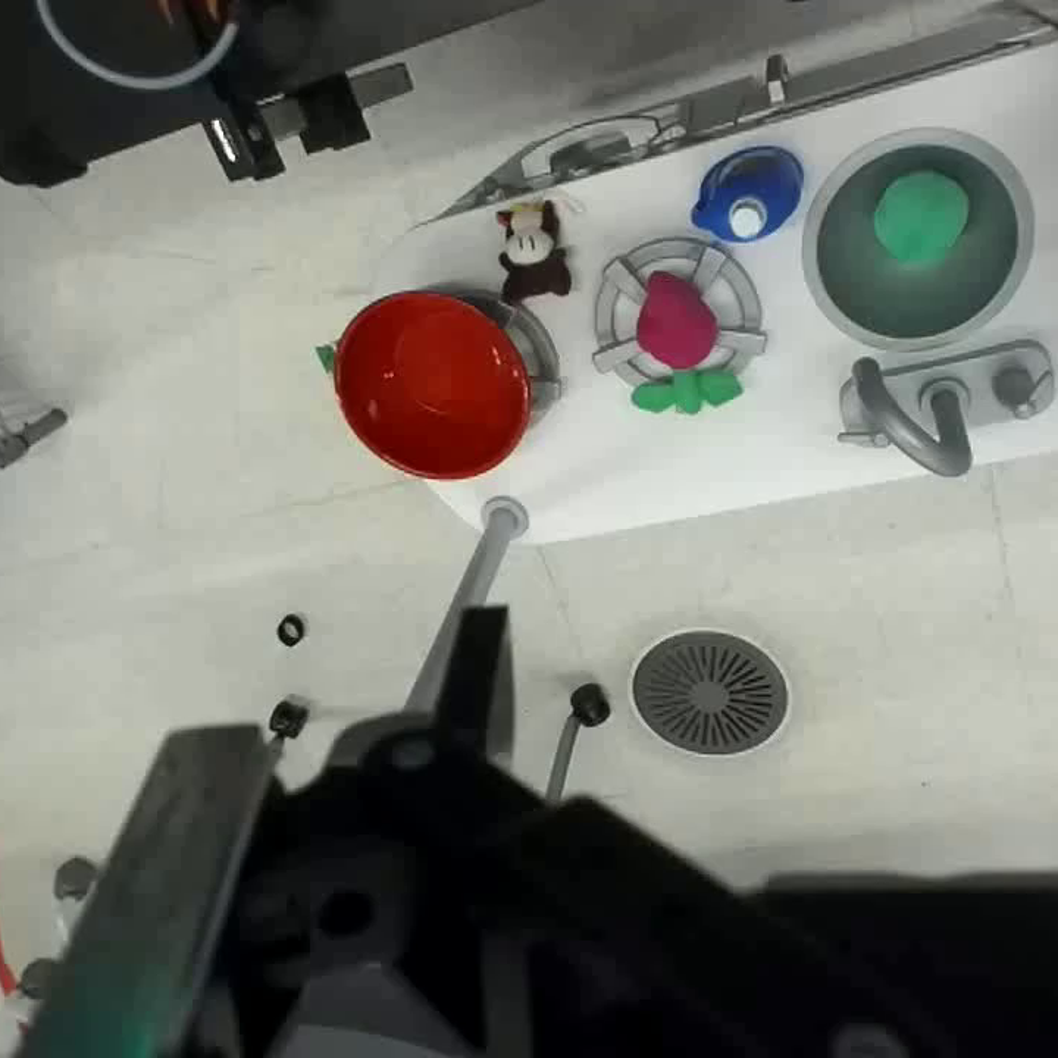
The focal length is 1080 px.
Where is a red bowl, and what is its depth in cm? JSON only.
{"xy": [429, 365], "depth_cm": 90.7}
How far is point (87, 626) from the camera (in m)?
1.86
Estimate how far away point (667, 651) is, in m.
1.65
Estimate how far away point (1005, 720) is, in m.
1.58
